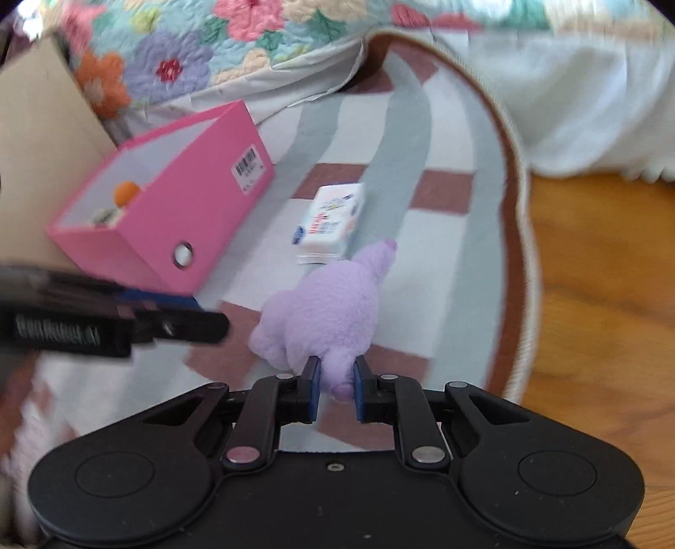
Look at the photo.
Query: Which has the larger depth value, the point at [435, 148] or the point at [363, 99]?
Result: point at [363, 99]
Query: Work out which of the point at [401, 216] and the point at [145, 137] is closer to the camera.
Result: point at [401, 216]
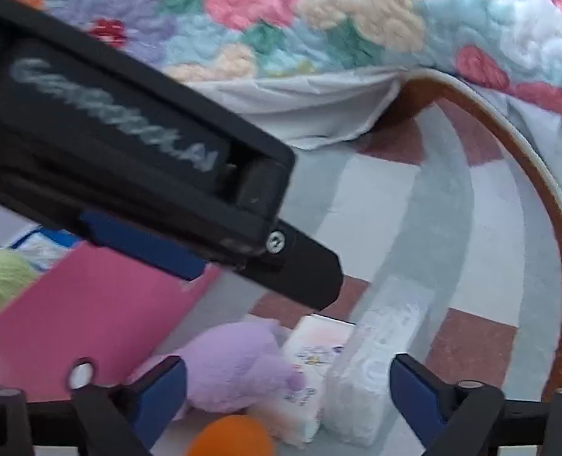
Query: Which has the larger depth value, the point at [64, 439] or the point at [446, 11]?
Result: point at [446, 11]
Query: Work out which of the point at [321, 285] and the point at [432, 217] is closer to the camera.
Result: point at [321, 285]
